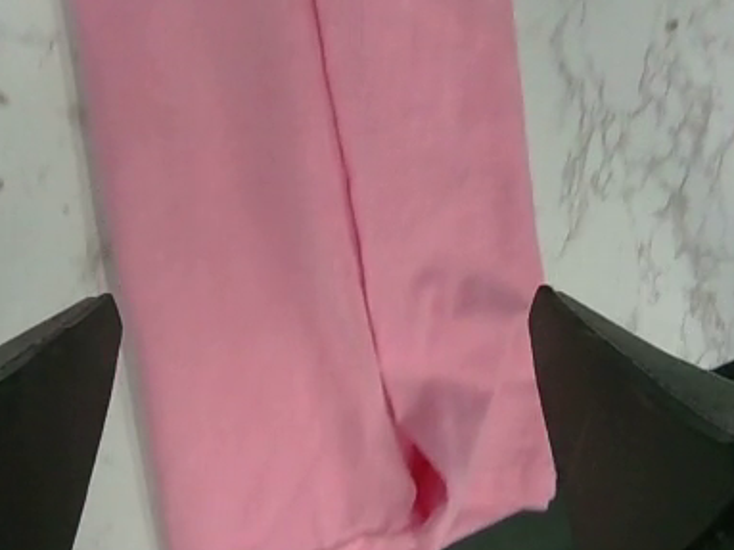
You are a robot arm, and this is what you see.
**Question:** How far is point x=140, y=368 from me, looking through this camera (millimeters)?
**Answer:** 315 mm

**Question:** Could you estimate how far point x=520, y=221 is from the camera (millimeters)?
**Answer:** 418 mm

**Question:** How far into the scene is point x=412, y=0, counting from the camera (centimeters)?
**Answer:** 36.7 cm

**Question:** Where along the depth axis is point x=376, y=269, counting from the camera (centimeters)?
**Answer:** 37.1 cm

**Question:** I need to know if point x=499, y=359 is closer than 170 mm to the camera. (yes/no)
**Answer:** no

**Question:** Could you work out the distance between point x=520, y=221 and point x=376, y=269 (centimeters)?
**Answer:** 9.6 cm

